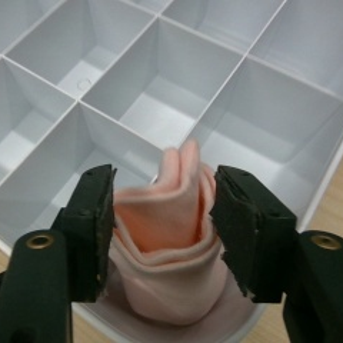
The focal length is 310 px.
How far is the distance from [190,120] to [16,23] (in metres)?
0.165

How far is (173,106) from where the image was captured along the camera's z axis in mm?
234

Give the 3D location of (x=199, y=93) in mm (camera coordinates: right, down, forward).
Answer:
(20, -58, 235)

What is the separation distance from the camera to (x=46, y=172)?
17.3cm

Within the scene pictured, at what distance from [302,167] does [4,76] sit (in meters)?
0.187

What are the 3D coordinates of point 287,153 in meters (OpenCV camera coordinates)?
(0.078, -0.012, 0.219)

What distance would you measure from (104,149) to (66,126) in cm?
3.7

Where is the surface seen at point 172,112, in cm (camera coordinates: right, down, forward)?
(0.0, -4.4, 23.1)

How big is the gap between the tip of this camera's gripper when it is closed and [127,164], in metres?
0.092

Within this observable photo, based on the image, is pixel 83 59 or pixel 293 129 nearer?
pixel 293 129

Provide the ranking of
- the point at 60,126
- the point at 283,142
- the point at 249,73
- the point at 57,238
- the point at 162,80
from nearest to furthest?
the point at 57,238
the point at 60,126
the point at 249,73
the point at 283,142
the point at 162,80

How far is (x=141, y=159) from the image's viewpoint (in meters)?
0.180

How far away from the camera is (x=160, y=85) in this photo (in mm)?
241

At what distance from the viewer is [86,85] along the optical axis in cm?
23.9

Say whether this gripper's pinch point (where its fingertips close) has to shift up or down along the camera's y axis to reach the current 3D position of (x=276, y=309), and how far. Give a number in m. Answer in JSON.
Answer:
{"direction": "down", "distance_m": 0.069}

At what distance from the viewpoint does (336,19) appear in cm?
21.2

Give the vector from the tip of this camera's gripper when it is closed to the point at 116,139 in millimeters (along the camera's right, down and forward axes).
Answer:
(-28, -27, 64)

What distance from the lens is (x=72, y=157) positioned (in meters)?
0.191

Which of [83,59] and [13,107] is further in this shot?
[83,59]

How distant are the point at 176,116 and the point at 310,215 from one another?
13.2 centimetres

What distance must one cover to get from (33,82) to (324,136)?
0.169 metres

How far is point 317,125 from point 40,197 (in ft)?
0.568

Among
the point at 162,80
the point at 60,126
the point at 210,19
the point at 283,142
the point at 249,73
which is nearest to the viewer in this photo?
the point at 60,126

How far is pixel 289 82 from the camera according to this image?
0.183m

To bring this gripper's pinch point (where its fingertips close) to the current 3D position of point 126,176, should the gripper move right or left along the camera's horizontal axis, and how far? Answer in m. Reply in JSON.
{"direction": "left", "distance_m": 0.027}

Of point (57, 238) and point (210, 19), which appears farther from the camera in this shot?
point (210, 19)

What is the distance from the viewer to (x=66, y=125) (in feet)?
0.549
